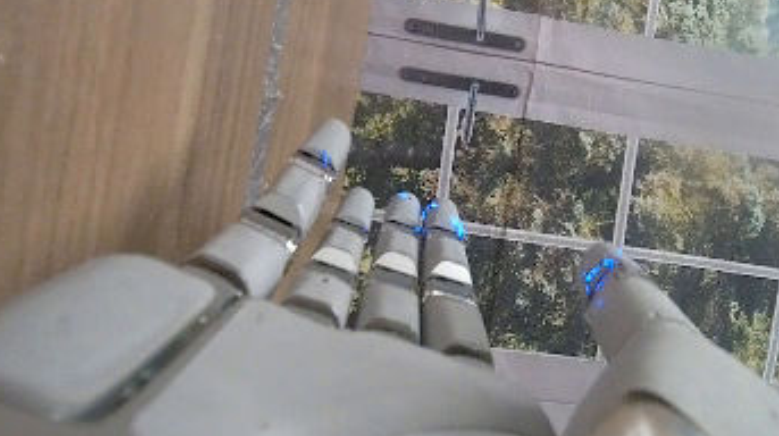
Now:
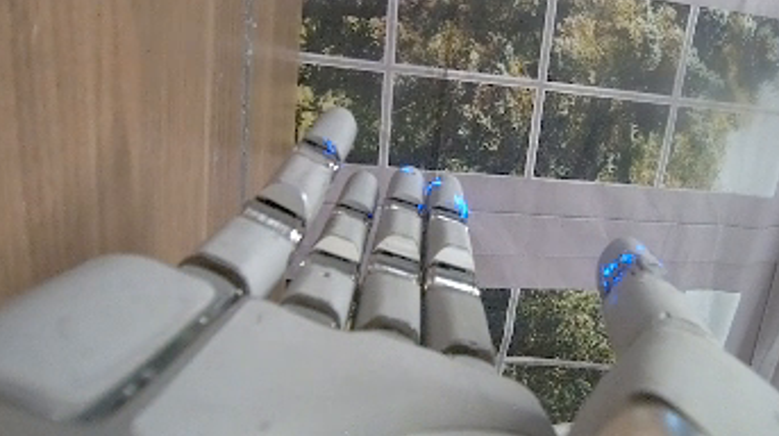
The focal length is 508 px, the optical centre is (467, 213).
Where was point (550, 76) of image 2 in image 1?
[628, 239]
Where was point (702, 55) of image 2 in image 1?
out of view
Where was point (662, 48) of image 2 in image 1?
[764, 212]
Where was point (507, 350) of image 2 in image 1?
out of view
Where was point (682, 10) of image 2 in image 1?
out of view
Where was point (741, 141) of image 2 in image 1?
out of view
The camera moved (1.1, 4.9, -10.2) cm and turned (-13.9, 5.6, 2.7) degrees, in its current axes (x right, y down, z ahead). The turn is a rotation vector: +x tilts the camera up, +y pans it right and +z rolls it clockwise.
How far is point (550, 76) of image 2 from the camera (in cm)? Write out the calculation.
In image 1: (628, 239)
Lens distortion: small, but non-square pixels can throw off triangulation
Depth: about 66.0 cm
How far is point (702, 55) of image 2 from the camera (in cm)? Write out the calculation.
In image 1: out of view, so can't triangulate
Depth: about 68.9 cm
